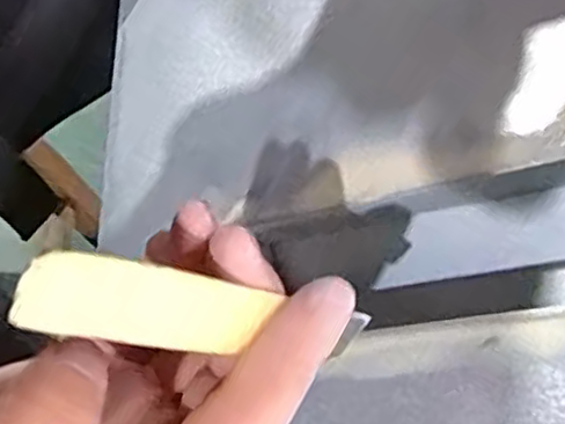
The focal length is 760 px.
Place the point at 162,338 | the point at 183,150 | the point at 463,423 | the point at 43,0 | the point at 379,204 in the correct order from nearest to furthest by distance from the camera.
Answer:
the point at 162,338 < the point at 463,423 < the point at 379,204 < the point at 183,150 < the point at 43,0

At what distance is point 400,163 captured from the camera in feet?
0.954

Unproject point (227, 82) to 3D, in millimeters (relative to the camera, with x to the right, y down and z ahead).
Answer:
(-25, -60, 352)

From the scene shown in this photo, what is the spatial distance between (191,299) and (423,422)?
0.333 ft

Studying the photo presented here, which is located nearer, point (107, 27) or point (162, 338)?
point (162, 338)

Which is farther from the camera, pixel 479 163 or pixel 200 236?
pixel 479 163

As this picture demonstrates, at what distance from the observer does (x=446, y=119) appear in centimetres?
28.8

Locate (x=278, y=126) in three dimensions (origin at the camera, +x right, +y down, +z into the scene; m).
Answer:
(-0.002, -0.037, 0.330)

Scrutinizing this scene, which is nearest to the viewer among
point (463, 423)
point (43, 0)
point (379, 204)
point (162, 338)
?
point (162, 338)

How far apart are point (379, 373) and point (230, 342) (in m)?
0.079

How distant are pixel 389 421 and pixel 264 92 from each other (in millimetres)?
154

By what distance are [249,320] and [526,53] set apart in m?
0.148

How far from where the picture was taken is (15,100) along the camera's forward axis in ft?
1.322

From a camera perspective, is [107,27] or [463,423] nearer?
[463,423]

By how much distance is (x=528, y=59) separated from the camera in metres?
0.276

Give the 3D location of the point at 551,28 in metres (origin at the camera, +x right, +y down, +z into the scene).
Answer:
(0.099, -0.067, 0.275)

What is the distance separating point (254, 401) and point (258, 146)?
15.6 cm

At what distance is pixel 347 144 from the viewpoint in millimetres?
308

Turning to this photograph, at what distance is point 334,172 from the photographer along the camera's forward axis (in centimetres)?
30.6

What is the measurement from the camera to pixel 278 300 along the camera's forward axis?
0.712ft

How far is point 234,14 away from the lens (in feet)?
1.185

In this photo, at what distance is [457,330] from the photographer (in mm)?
260
